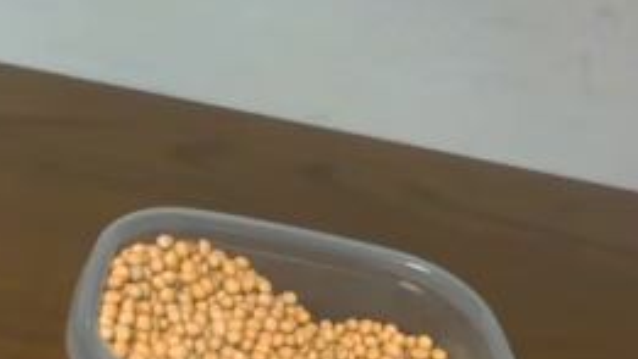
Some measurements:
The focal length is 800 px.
point (536,294) z distance from camera:
19.6 in.
point (279,247) observed depth:
13.2 in.
Euclidean distance point (277,255) to point (438,225):
9.1 in.
